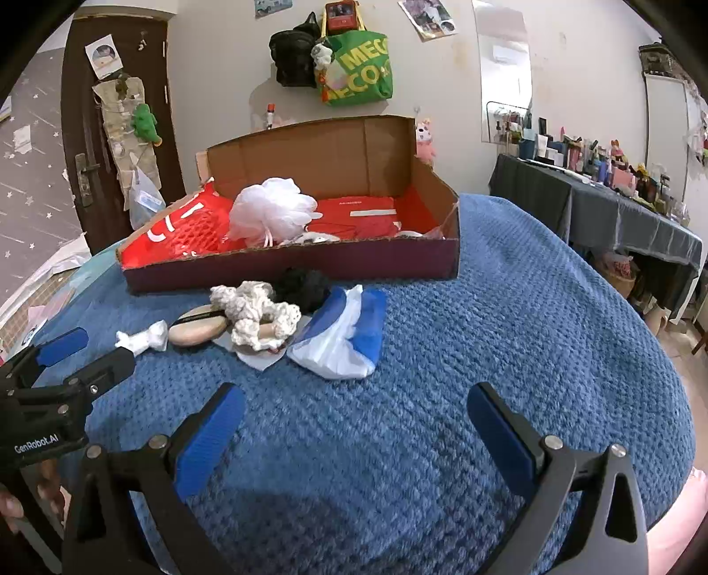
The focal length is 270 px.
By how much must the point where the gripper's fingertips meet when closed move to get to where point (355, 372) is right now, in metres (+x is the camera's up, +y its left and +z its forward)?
(0.002, 0.000, 0.011)

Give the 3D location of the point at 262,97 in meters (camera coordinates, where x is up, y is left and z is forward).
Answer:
(1.081, 0.477, 1.034)

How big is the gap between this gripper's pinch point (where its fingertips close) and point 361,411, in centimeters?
1.7

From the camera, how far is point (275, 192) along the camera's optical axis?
247 millimetres

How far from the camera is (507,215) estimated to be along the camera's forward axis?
353 mm

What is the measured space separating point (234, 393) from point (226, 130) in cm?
160.2

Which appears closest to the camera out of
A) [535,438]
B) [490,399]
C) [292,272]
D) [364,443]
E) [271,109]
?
[535,438]

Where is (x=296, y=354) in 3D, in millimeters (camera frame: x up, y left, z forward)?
(-28, 34, 156)

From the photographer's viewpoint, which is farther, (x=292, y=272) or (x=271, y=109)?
(x=271, y=109)

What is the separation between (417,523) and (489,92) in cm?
153.9

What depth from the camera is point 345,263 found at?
212 mm

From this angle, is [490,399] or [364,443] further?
[364,443]

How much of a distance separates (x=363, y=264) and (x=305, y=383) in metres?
0.105

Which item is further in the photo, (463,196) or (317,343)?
(463,196)

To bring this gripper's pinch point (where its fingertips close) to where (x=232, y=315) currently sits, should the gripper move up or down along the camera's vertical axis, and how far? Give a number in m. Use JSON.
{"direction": "up", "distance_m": 0.031}

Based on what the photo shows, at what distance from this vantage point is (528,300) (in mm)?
189

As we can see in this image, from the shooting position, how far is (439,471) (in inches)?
3.94

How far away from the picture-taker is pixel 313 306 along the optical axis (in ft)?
0.630

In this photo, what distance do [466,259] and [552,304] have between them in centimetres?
9.6

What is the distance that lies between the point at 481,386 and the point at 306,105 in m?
1.442

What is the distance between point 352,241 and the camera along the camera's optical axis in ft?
0.636

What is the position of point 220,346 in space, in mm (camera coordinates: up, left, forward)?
(-28, 96, 177)

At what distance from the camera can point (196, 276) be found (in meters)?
0.225

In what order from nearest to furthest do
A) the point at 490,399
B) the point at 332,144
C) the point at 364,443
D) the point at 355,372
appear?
1. the point at 490,399
2. the point at 364,443
3. the point at 355,372
4. the point at 332,144

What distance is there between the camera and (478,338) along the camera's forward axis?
0.543 feet

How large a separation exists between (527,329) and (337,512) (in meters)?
0.163

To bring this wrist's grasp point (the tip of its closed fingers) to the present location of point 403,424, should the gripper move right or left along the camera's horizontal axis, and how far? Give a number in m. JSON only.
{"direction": "right", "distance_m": 0.023}
